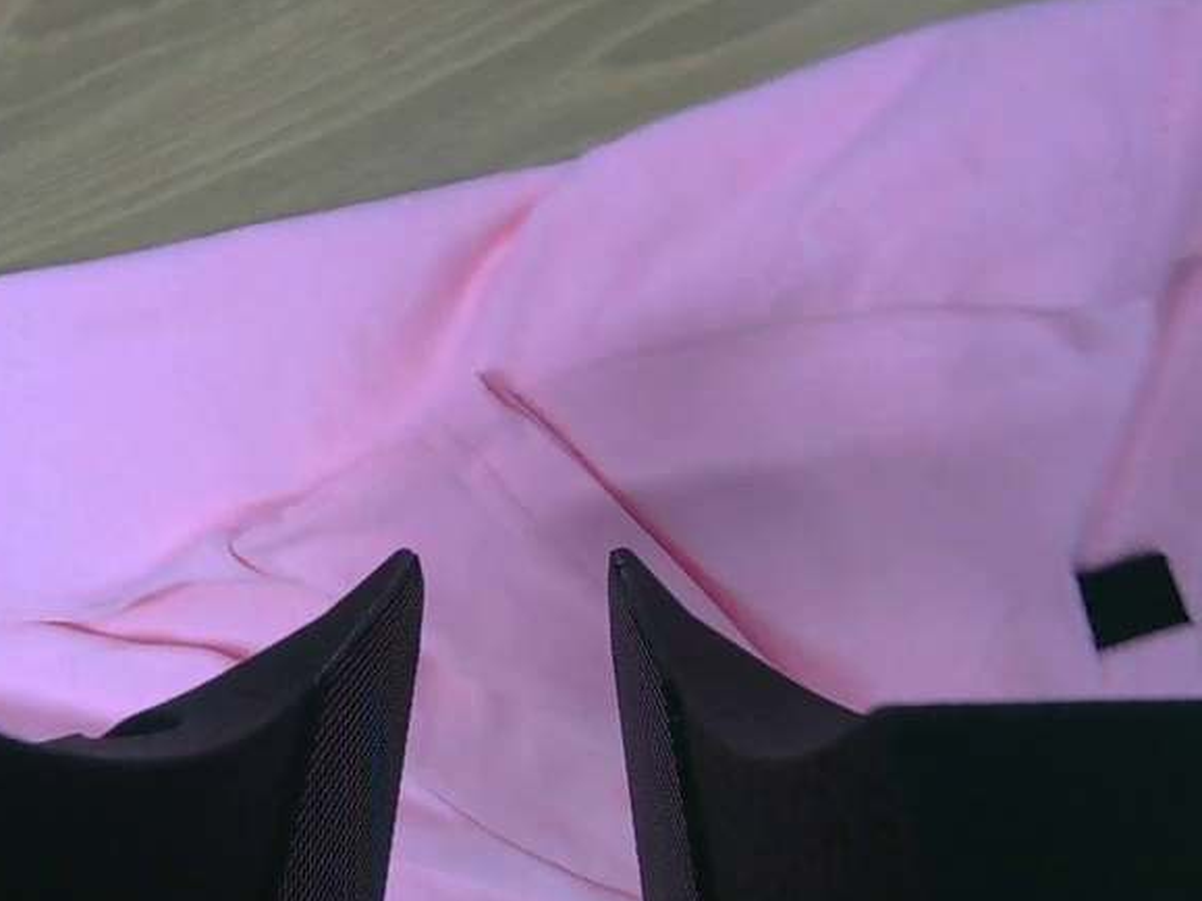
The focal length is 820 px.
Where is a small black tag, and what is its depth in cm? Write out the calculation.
Location: (1130, 596)
Opposite edges: (1121, 561), (1144, 636)
Apparent span = √((1144 − 1121)² + (636 − 561)²) = 78 px
Physical span ≈ 1.6 cm
Distance from the camera = focal length × physical span ÷ apparent span = 820 × 1.6 ÷ 78 = 16.8 cm
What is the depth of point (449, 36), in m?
0.19
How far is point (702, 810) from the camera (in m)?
0.06
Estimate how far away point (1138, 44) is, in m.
0.14
